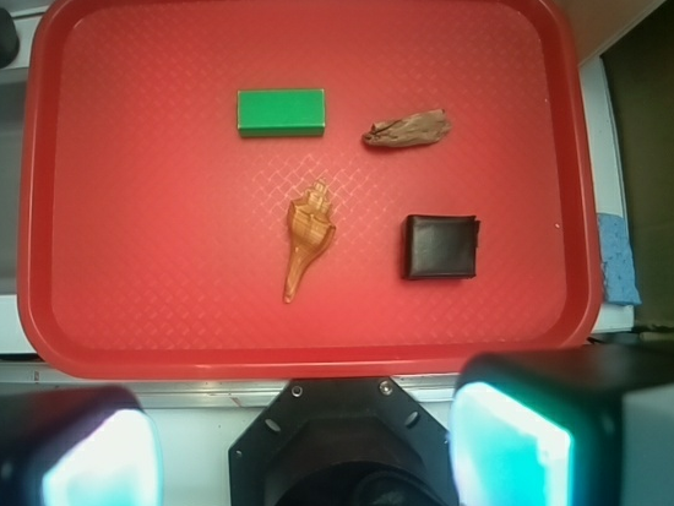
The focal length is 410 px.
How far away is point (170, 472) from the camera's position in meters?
0.269

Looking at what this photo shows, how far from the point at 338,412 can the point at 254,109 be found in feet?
0.711

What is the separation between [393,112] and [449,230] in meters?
0.102

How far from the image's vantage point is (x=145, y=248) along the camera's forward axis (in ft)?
0.926

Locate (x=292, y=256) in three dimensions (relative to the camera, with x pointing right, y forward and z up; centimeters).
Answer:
(-3.1, 28.0, -0.2)

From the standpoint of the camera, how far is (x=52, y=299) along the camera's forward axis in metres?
0.272

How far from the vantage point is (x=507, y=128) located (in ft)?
1.039

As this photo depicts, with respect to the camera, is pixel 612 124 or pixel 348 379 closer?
pixel 348 379

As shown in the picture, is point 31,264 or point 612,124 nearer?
point 31,264

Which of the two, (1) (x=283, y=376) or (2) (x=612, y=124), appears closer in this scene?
(1) (x=283, y=376)

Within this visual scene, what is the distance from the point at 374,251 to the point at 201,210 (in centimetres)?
12.9

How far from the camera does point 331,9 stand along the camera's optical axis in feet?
1.036

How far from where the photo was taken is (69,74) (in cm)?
29.3

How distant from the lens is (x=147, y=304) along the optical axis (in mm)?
278

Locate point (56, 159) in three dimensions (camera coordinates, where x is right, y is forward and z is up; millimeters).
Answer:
(-210, 285, 71)

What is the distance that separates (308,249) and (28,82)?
250 millimetres

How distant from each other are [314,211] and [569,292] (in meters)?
0.200

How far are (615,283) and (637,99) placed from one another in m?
0.145

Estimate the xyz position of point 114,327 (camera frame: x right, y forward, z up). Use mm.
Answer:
(-159, 274, -53)

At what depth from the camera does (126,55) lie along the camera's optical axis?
11.73 inches

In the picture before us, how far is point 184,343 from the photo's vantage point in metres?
0.278
